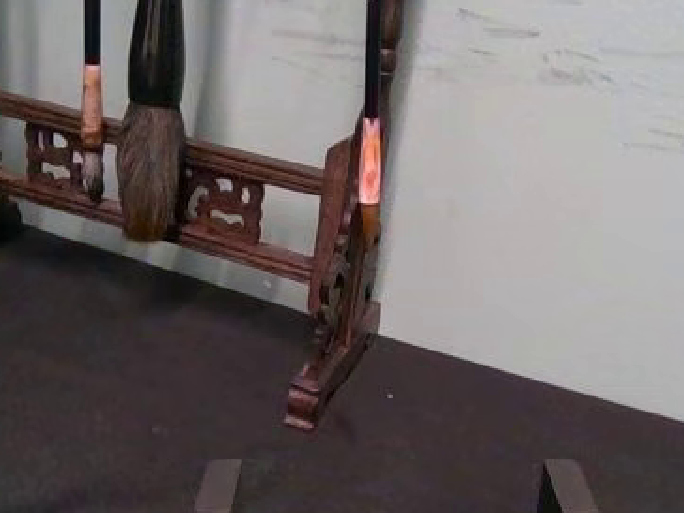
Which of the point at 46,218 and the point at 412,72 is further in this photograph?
the point at 46,218

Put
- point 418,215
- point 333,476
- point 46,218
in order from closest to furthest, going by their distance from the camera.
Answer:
point 333,476, point 418,215, point 46,218

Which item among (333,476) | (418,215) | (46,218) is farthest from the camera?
(46,218)

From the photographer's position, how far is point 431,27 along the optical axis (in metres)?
0.353

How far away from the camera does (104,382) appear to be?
353mm

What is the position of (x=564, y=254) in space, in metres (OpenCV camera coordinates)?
(0.110, -0.001, 0.365)

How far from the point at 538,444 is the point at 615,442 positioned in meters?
0.039

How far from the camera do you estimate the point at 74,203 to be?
15.63 inches

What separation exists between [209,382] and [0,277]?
157mm

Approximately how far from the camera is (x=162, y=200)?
353 mm

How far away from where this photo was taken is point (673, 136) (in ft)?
1.073

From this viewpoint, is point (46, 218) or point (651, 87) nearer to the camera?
point (651, 87)

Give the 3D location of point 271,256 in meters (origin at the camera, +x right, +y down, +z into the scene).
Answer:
(-0.035, 0.000, 0.368)

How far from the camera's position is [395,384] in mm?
377

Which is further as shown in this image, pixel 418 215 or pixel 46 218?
pixel 46 218

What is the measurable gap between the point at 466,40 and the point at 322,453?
0.662 feet

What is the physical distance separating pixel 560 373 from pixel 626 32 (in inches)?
6.79

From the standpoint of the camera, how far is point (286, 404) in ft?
1.112

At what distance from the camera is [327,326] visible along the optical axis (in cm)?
33.7

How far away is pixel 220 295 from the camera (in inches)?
17.42

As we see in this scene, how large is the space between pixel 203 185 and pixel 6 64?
18.9 cm

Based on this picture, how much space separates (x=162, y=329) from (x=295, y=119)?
5.27 inches

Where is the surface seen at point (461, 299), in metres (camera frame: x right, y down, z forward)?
(0.064, 0.023, 0.394)
